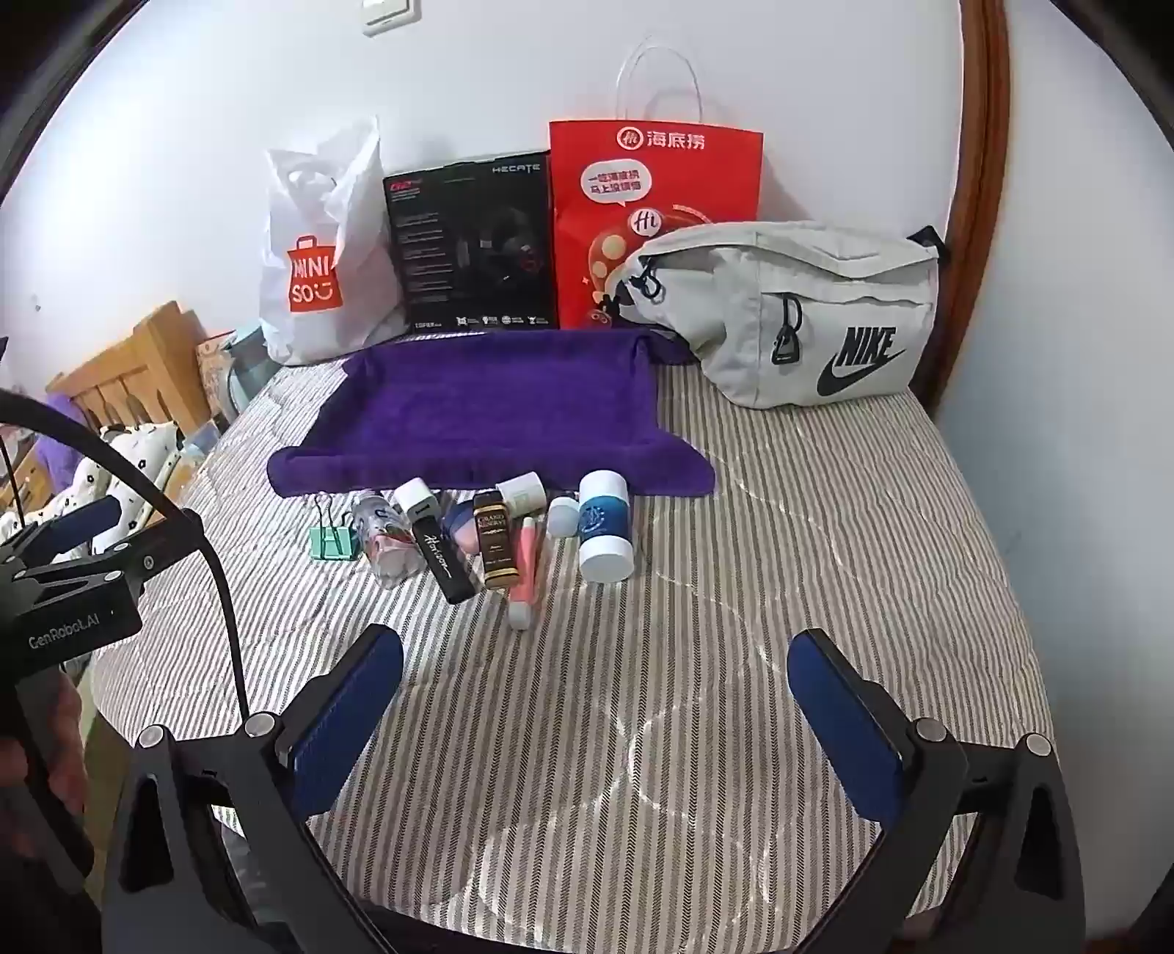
[request] Teleop here, how wide is the small white cap seen at column 605, row 558 so I can set the jaws?
[A] 13 mm [B] 21 mm [C] 35 mm [D] 56 mm
[reply] C
[request] Using depth, how far is the red paper bag seen at column 625, row 180 from the small white cap seen at column 605, row 558?
[A] 388 mm [B] 666 mm
[reply] A
